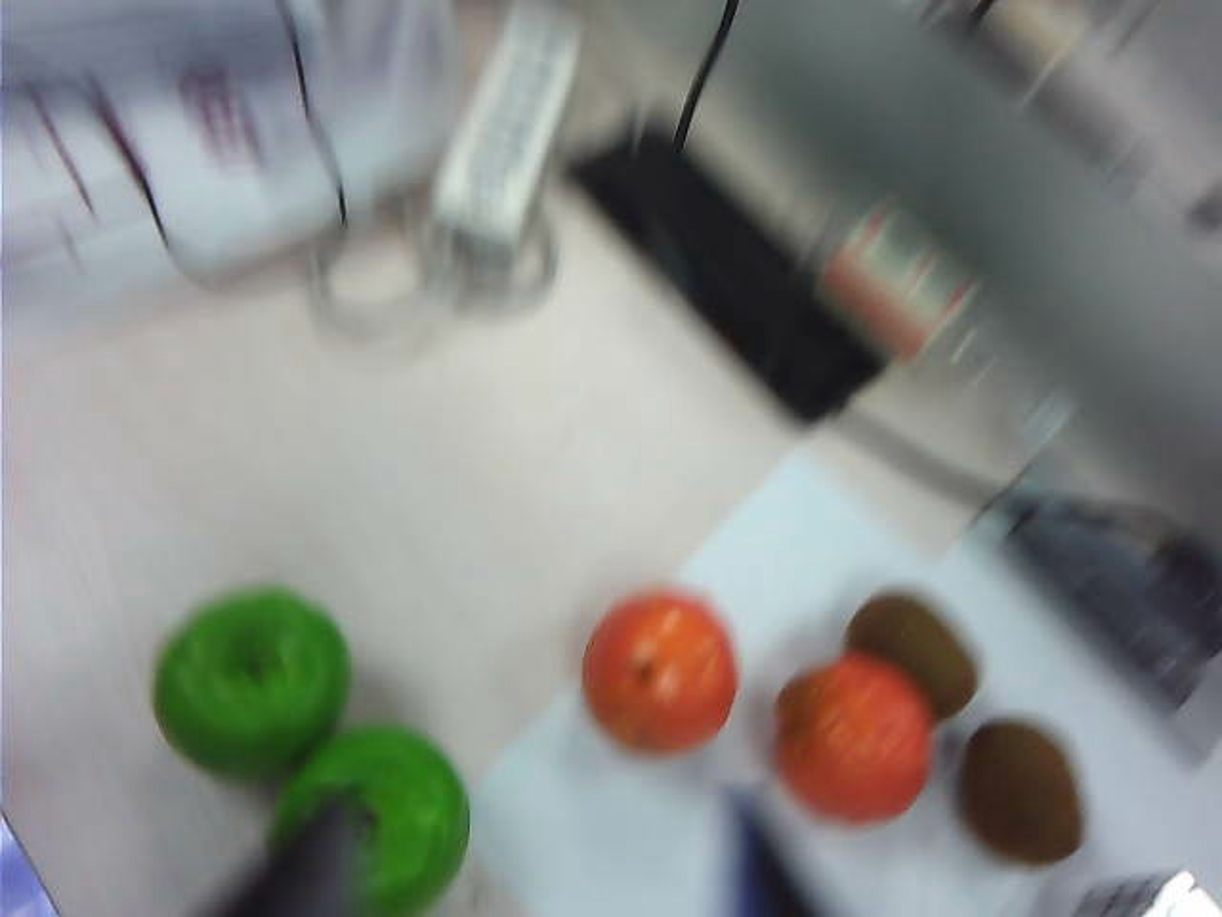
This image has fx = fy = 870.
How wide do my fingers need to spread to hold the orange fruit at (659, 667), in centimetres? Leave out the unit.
7.2
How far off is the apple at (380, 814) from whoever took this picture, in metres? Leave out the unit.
0.331
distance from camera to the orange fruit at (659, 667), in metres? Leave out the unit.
0.386
